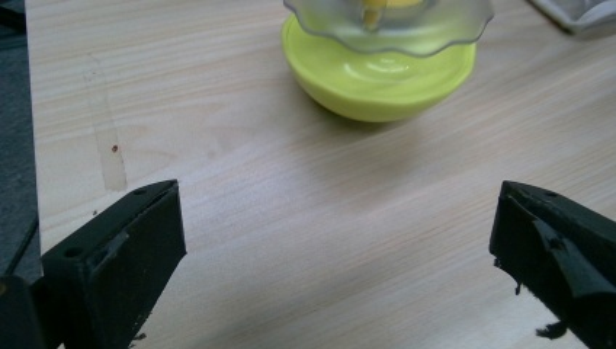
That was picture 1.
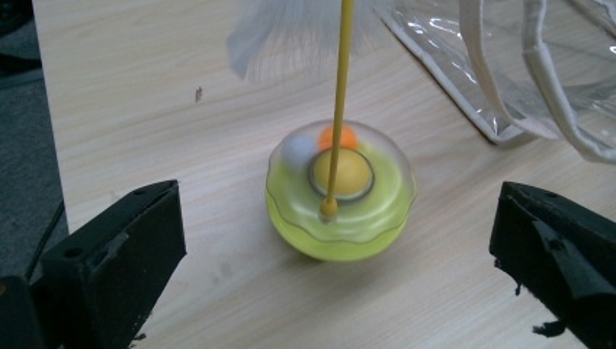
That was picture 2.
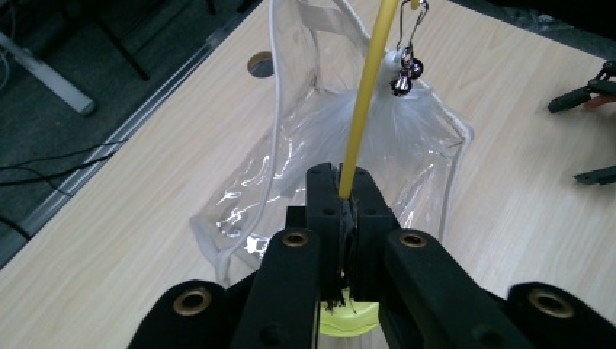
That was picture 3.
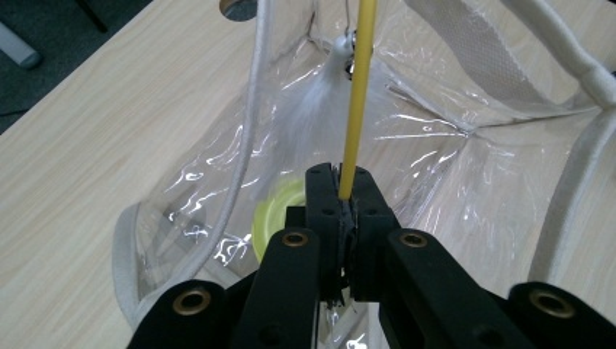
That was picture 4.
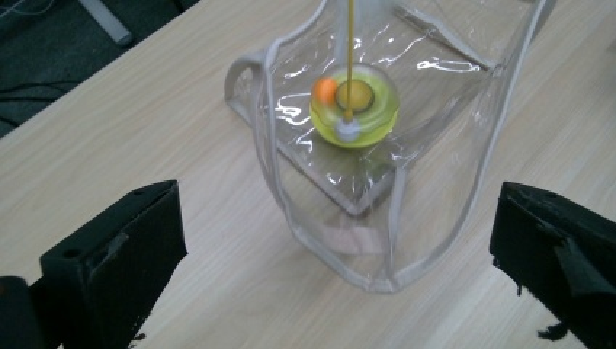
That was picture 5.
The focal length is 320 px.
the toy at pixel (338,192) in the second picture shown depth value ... 0.170m
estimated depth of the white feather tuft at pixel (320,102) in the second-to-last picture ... 0.308m
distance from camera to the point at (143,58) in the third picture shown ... 1.352m
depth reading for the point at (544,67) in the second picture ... 0.151m
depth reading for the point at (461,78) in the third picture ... 0.434m
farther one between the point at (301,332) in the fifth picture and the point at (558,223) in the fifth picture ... the point at (301,332) in the fifth picture
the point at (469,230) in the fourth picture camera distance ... 0.278m
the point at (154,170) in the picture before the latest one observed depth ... 0.295m
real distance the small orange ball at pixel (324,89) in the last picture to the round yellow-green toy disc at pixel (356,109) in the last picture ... 0.036m
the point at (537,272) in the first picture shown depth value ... 0.071m
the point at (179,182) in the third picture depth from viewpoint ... 0.411m
